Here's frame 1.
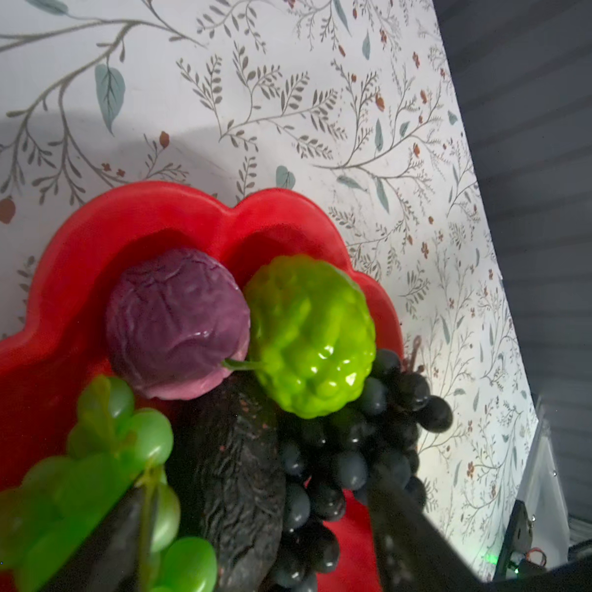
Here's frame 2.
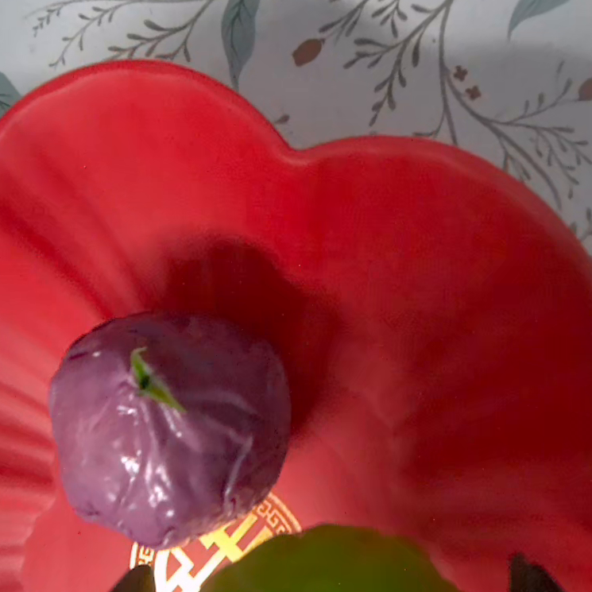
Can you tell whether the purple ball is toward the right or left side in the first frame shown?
left
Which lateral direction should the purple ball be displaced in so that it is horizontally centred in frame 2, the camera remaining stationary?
right
